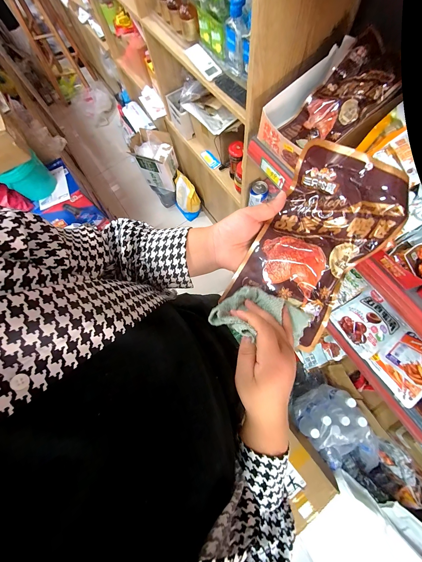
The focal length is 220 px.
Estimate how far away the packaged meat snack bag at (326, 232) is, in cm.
29.3
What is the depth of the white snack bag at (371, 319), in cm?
75.4
